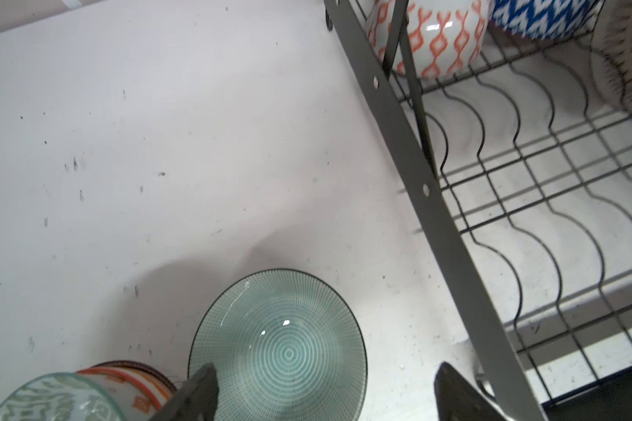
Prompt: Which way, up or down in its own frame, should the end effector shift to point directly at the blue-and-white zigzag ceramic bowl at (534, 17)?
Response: up

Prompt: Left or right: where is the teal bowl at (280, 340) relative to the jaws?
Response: left

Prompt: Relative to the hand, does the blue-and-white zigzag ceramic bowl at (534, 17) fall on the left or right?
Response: right

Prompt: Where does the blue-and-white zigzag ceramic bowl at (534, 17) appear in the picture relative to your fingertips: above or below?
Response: above

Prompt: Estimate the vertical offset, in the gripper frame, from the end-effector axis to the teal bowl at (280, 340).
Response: 8.8 centimeters down

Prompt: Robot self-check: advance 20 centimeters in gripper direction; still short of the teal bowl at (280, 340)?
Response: no

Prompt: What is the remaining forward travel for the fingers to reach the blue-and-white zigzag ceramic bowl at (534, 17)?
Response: approximately 23.4 centimeters

